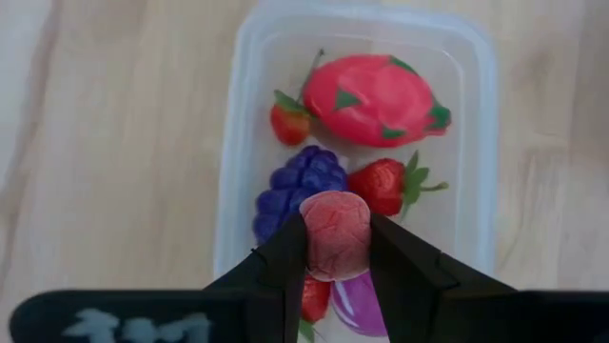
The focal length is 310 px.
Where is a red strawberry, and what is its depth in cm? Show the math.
Location: (385, 182)
Endpoints: (383, 158), (408, 205)
Size in the image = sqrt((408 - 383)^2 + (205 - 158)^2) = 53 px
Physical size: about 2.8 cm
Distance from the camera = focal length * physical size / size in the image = 310 * 2.8 / 53 = 16.4 cm
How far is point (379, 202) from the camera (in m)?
0.161
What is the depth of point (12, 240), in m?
0.173
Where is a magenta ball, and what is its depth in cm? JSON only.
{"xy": [354, 295], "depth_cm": 14.3}
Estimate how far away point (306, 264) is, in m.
0.091
